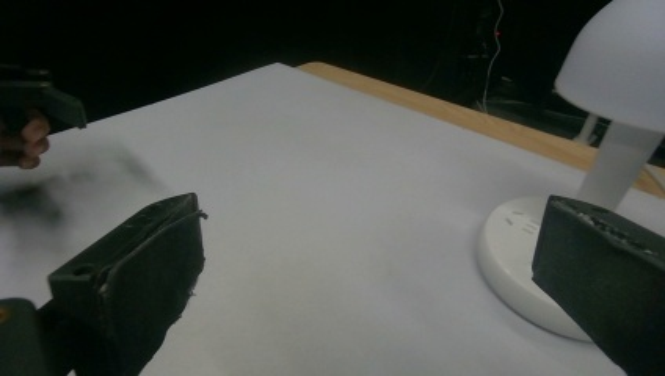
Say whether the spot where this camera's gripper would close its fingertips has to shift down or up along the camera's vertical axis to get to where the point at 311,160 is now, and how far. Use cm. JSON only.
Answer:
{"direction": "up", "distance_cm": 3.8}

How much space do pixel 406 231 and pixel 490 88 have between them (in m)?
1.88

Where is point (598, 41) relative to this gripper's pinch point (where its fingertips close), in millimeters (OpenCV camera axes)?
(116, -75, 46)

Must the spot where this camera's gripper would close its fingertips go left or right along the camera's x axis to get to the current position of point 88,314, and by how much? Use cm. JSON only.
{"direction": "left", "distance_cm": 4.9}

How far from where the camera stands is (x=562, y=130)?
1.60 metres

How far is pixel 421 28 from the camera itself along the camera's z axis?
1.50m

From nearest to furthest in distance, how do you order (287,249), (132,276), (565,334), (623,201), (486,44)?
(132,276)
(565,334)
(287,249)
(623,201)
(486,44)

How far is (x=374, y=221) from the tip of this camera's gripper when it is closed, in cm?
20.2

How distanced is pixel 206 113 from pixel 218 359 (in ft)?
1.24

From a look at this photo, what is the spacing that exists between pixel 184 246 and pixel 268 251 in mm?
215

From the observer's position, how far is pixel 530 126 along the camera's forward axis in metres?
1.63

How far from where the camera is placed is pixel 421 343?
0.22m

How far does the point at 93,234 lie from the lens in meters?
0.31

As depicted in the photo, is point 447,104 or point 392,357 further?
point 447,104

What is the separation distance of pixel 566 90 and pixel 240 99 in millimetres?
459

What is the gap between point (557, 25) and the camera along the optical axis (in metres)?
1.54

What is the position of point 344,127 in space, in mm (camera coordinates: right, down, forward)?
(16, -80, 454)

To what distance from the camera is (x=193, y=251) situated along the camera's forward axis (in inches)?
3.18

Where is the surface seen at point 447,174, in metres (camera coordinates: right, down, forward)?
(0.123, -0.014, 0.362)

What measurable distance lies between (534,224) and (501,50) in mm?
1844

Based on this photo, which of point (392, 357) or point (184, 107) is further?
point (184, 107)

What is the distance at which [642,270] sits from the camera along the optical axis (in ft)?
0.20

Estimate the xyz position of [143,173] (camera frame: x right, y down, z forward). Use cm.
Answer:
(-21.4, -1.6, 38.6)

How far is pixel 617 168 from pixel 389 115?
308mm

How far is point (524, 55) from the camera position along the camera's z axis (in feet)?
5.57

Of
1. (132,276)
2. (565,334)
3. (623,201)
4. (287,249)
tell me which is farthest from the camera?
(623,201)

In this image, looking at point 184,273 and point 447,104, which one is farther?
point 447,104
